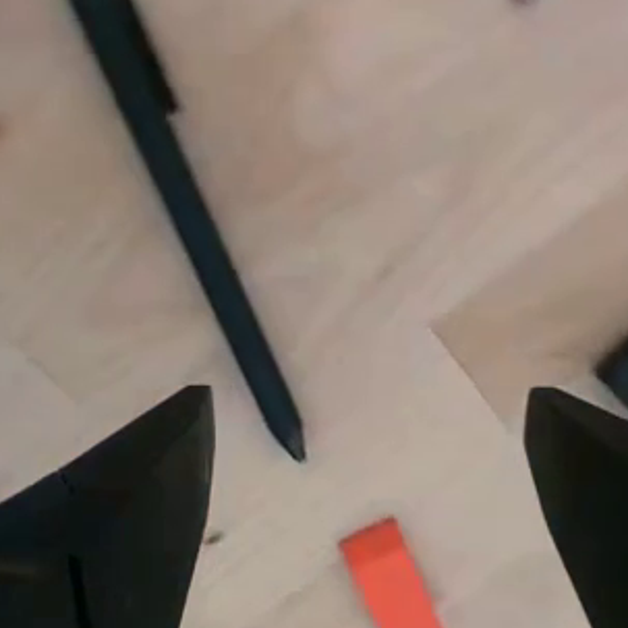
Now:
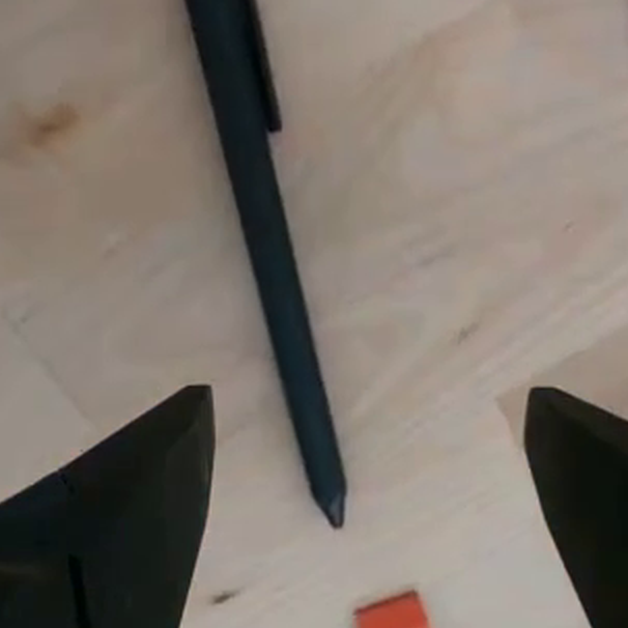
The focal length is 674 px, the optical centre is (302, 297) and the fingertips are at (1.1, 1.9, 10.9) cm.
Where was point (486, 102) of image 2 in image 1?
[362, 58]
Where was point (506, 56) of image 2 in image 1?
[373, 14]
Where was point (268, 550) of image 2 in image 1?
[244, 490]
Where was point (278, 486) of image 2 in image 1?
[238, 427]
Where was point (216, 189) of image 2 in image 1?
[134, 171]
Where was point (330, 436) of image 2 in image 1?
[278, 379]
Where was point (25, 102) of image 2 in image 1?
out of view
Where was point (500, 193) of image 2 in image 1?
[393, 137]
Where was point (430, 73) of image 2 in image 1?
[306, 41]
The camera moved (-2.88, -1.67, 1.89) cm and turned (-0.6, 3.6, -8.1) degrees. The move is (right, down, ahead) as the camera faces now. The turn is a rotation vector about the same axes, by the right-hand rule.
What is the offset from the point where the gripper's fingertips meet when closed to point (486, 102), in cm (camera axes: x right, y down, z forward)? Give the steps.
In image 1: (362, 58)
Lens distortion: small
With the camera's turn undone = (362, 58) rotated by (0.6, -3.6, 8.1) degrees = (353, 59)
Parallax in x = 353 − 486 = -133 px
Pixels from centre = 353 − 302 = 51 px
Depth = (focal length × move right − pixels from centre × move ahead) ÷ parallax = (674 × (-2.88) − 51 × 1.89) ÷ (-133) = (-1941.12 − 96.39) ÷ (-133) = -2037.51 ÷ (-133) = 15.3 cm
Right of the camera = (x − centre x) × depth ÷ focal length = (486 − 302) × 15.3 ÷ 674 = 4.2 cm
Down from the camera = (y − centre y) × depth ÷ focal length = (102 − 297) × 15.3 ÷ 674 = -4.4 cm
Offset = (right, down, depth) − fingertips = (4.2, -4.4, 15.3) − (1.1, 1.9, 10.9) = (3.1, -6.3, 4.4) cm
If I closed now, would that point be between the fingertips? no
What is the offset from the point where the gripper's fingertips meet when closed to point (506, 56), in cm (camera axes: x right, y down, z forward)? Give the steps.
In image 1: (373, 14)
Lens distortion: small
With the camera's turn undone = (373, 14) rotated by (0.6, -3.6, 8.1) degrees = (370, 17)
Parallax in x = 370 − 506 = -136 px
Pixels from centre = 370 − 302 = 68 px
Depth = (focal length × move right − pixels from centre × move ahead) ÷ parallax = (674 × (-2.88) − 68 × 1.89) ÷ (-136) = (-1941.12 − 128.52) ÷ (-136) = -2069.64 ÷ (-136) = 15.2 cm
Right of the camera = (x − centre x) × depth ÷ focal length = (506 − 302) × 15.2 ÷ 674 = 4.6 cm
Down from the camera = (y − centre y) × depth ÷ focal length = (56 − 297) × 15.2 ÷ 674 = -5.4 cm
Offset = (right, down, depth) − fingertips = (4.6, -5.4, 15.2) − (1.1, 1.9, 10.9) = (3.5, -7.3, 4.3) cm
If I closed now, would that point be between the fingertips? no
